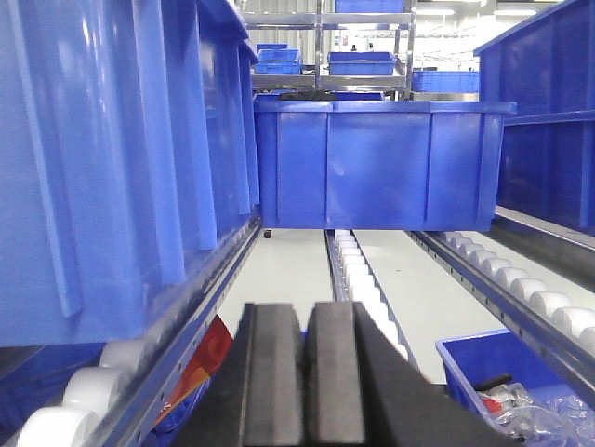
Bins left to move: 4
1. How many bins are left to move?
There are 4 bins left to move.
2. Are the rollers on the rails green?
No, they are white.
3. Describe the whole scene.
Blue plastic bins sit on a rack with metal rails and rows of white rollers. Dark gripper fingers reach in from the bottom of the view. More blue containers are on shelves in the background, and an open blue bin with small items is visible at the lower right.
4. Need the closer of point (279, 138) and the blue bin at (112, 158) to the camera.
The blue bin at (112, 158)
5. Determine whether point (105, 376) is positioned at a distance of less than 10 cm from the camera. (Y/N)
N
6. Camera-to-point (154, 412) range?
About 27.2 cm
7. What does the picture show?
A gripper's view of blue plastic bins on a rack fitted with white rollers.
